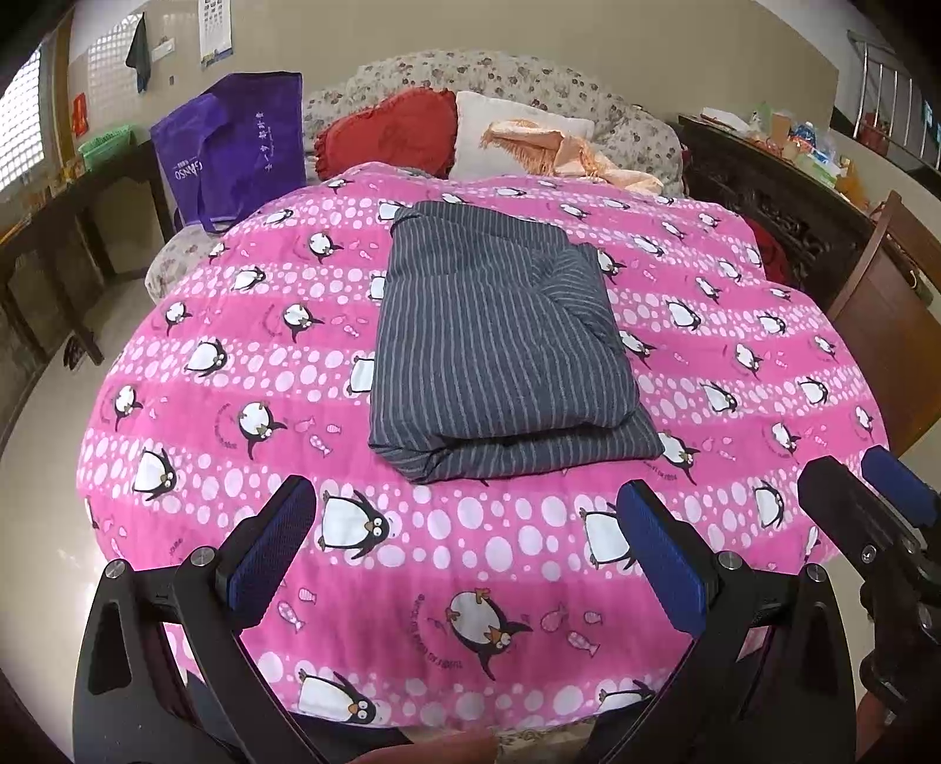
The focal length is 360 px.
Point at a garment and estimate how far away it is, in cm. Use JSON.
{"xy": [501, 372], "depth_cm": 25.3}
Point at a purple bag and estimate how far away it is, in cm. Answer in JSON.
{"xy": [230, 152], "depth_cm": 49.7}
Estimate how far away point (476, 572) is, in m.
0.216
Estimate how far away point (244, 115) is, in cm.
47.1
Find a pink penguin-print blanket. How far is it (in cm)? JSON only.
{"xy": [459, 603], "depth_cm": 20.2}
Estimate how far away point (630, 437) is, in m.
0.268
